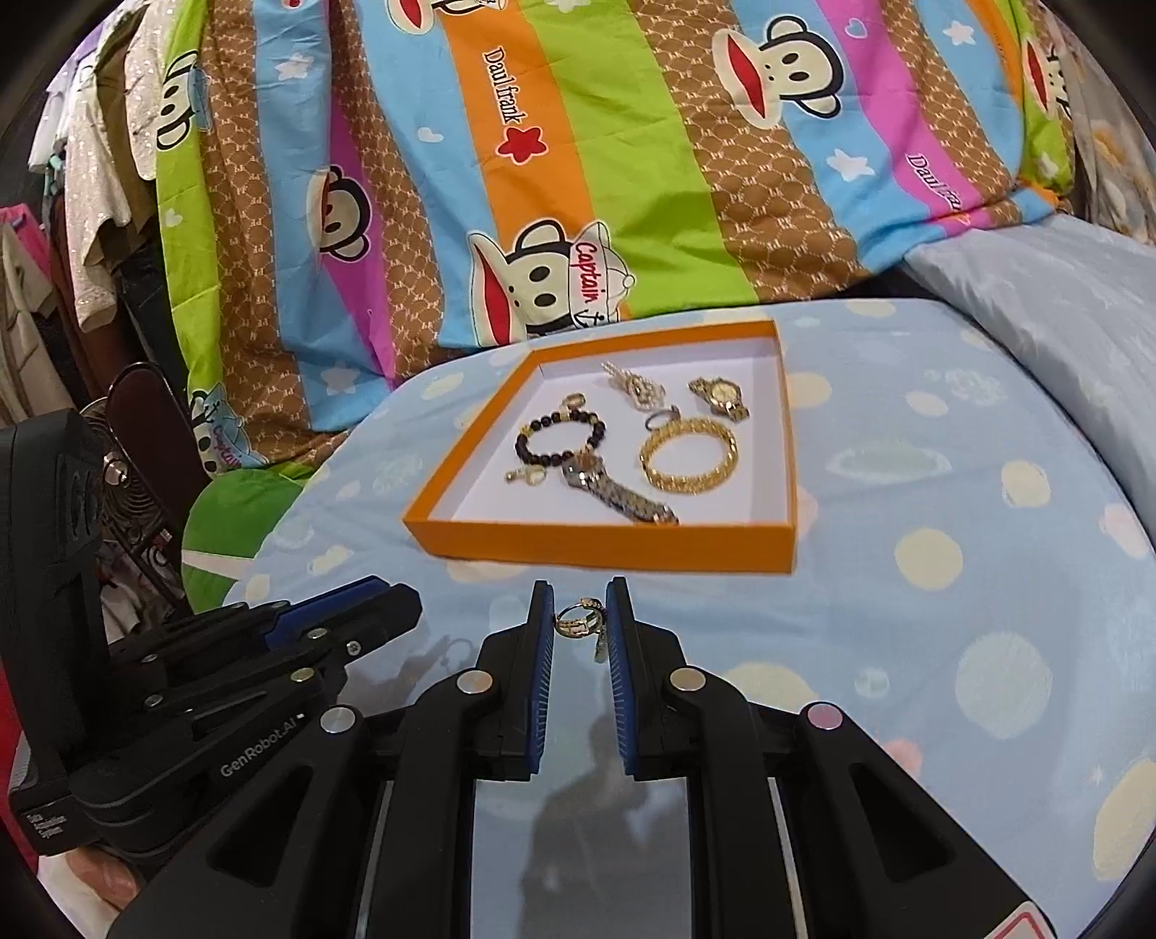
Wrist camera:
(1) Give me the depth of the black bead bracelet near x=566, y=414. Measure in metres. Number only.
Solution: 0.327
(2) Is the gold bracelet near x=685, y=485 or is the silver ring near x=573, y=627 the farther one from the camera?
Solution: gold bracelet
